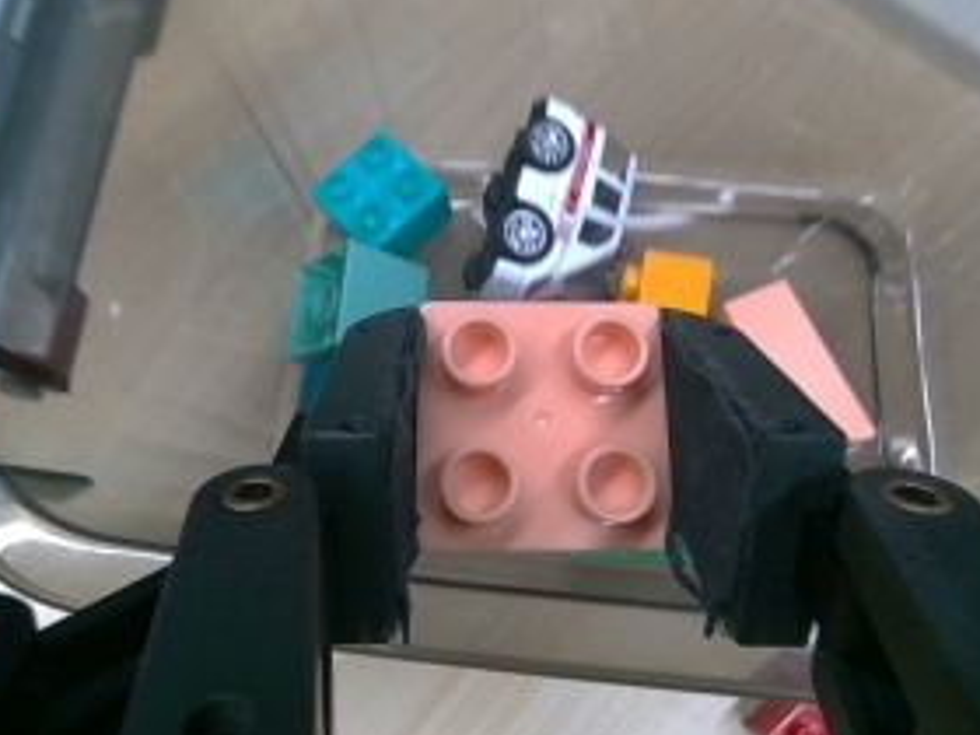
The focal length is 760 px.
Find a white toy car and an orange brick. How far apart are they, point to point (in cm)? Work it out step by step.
White toy car: at (561, 201), depth ≈ 21.0 cm
Orange brick: at (677, 285), depth ≈ 21.1 cm
Difference across the image ≈ 4.0 cm
Depth difference = 21.1 - 21.0 = 0.1 cm
Straight-line distance = sqrt(difference across the image^2 + depth difference^2) = sqrt(4.0^2 + 0.1^2) = 4.0 cm
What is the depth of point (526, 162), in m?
0.21
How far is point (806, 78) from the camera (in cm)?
27.2
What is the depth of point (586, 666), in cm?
9.8
